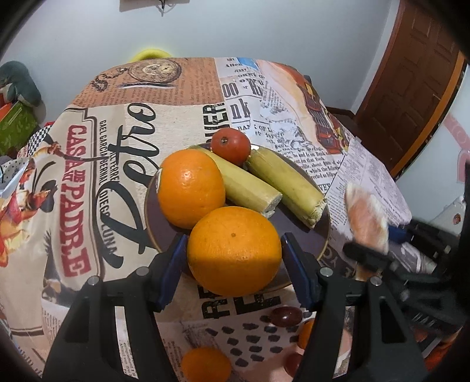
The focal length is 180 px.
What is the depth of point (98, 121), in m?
0.236
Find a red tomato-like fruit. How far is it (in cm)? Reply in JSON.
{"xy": [229, 142], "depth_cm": 20.0}
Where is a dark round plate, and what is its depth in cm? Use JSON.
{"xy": [312, 240], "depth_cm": 16.4}
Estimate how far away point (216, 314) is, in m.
0.127
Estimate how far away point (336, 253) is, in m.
0.176
